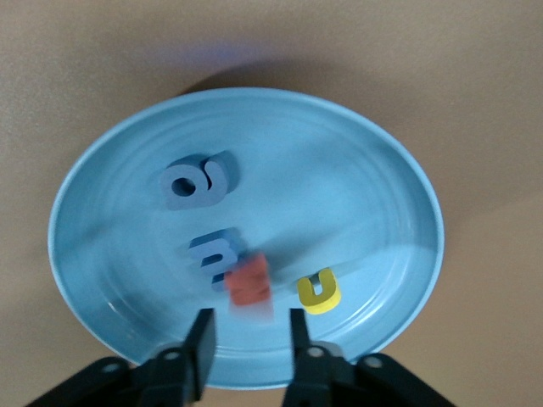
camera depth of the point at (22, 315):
8.3 in
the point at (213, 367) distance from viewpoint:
8.7 in
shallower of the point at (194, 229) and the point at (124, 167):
The point at (124, 167)
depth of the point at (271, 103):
5.2 in
